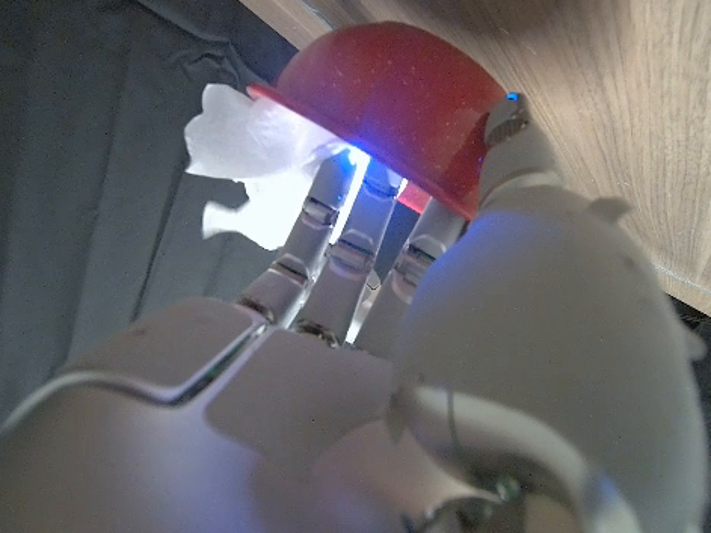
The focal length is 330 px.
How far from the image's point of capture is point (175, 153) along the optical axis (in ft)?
1.901

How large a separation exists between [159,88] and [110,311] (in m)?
0.367

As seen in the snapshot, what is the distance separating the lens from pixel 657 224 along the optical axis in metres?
0.287

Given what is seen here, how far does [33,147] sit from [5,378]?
373mm

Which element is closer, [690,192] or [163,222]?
[690,192]

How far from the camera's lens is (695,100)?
0.425 ft

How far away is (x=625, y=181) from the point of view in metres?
0.245

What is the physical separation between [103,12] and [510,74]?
521mm

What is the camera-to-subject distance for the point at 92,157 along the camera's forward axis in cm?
53.6

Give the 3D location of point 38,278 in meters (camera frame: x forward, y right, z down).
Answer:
(0.579, -0.482, 0.019)

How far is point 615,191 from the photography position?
279 millimetres

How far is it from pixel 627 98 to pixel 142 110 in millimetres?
597

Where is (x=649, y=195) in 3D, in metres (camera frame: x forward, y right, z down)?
(0.240, 0.232, -0.052)

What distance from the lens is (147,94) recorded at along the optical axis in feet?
1.737

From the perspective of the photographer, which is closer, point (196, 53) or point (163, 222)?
point (196, 53)

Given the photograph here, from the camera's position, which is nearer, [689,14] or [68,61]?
[689,14]

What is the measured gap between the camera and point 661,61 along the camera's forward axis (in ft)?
0.403

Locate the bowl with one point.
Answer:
(387, 120)
